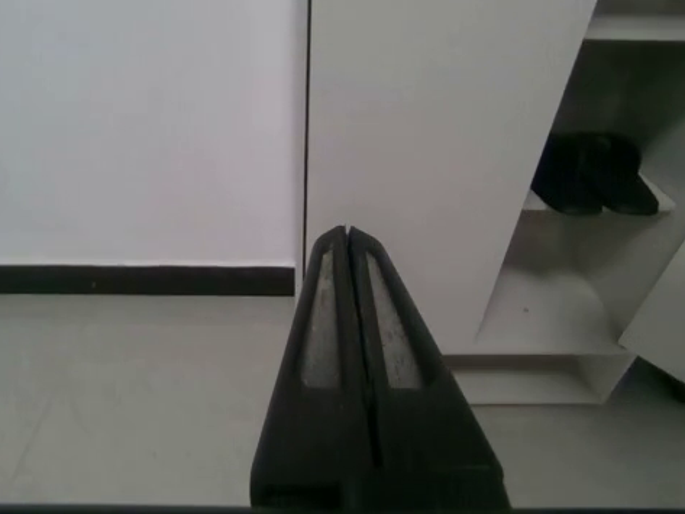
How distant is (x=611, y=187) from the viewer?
0.670 meters

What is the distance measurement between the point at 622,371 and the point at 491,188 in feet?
1.468

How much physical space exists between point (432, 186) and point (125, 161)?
1.763 feet

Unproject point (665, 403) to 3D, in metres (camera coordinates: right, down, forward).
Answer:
(0.571, 0.260, 0.875)

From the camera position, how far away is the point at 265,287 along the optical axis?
962mm

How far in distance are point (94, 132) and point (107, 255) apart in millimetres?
255

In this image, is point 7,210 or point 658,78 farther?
point 7,210

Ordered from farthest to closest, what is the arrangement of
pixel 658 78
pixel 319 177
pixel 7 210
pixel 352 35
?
pixel 7 210
pixel 658 78
pixel 319 177
pixel 352 35

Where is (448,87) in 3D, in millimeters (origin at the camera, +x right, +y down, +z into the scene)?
(100, -163, 467)

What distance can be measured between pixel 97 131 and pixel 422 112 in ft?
1.811

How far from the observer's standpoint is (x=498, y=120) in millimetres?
496

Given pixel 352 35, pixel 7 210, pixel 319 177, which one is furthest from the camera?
pixel 7 210

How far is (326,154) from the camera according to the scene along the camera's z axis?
0.490 metres

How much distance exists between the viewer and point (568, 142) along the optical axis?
73.9 cm

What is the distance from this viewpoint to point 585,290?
2.804ft

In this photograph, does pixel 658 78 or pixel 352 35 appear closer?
pixel 352 35

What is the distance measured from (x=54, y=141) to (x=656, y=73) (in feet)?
3.045

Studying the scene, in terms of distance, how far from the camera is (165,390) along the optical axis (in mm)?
805

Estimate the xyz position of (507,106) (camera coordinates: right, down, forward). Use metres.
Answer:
(0.163, -0.150, 0.487)

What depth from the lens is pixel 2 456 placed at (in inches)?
27.62

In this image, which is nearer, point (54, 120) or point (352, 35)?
point (352, 35)

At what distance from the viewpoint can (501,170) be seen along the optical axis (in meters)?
0.533

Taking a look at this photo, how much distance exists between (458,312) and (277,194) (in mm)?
380
